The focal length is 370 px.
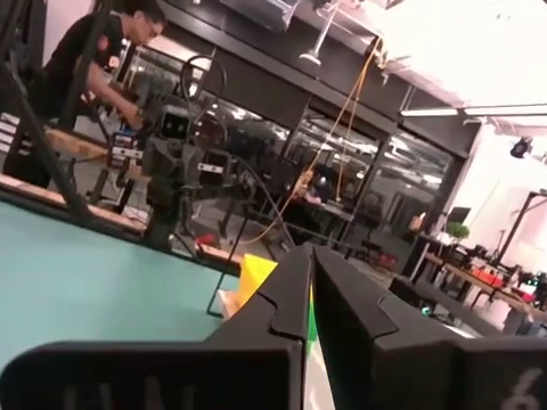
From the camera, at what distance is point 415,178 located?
4.429m

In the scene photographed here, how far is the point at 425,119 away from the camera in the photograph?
14.294 feet

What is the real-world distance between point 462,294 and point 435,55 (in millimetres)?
2388

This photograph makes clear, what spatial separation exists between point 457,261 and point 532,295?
758mm

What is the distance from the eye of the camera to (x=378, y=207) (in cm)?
439.9

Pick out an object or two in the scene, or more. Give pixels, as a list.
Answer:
- person [91, 57]

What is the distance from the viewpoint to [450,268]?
3.558 metres

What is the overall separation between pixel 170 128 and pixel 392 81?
13.664 ft

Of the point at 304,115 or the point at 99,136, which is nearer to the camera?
the point at 99,136

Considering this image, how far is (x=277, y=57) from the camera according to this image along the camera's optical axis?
3971 mm

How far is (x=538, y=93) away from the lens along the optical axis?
11.106 feet

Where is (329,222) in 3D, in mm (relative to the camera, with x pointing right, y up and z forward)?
(658, -204, 4310)

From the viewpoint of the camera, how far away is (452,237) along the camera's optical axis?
3.783m

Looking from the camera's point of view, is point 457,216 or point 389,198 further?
point 389,198

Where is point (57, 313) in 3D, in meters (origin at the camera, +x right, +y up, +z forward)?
(-0.246, -0.124, 0.426)

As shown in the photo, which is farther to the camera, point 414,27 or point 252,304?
point 414,27

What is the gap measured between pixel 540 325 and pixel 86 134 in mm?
3470

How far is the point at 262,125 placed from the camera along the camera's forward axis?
404.0 centimetres
